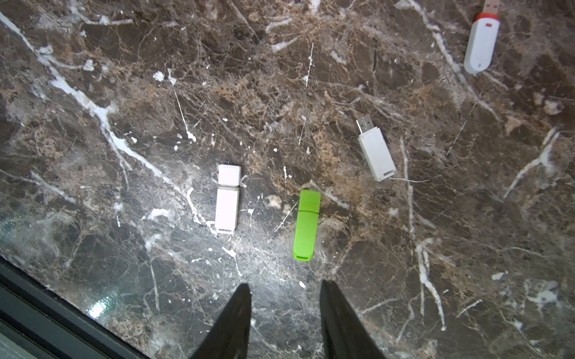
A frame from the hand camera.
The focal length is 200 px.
Question: In a straight line, how far is the green USB drive at (308, 210) from the fingertips?
A) 195 millimetres
B) 291 millimetres
C) 87 millimetres
D) 130 millimetres
Answer: C

Question: How far away from the fingertips is the bare-plugged usb drive at (374, 146)?
A) 82 millimetres
B) 132 millimetres
Answer: B

